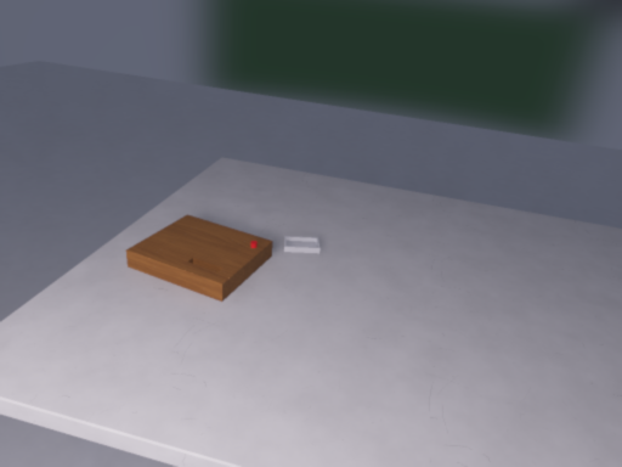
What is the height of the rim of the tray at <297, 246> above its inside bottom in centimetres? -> 0.8
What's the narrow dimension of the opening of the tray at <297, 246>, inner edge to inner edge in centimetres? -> 3.7
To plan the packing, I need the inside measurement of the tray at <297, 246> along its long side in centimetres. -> 6.2
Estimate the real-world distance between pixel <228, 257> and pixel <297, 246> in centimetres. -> 16.5
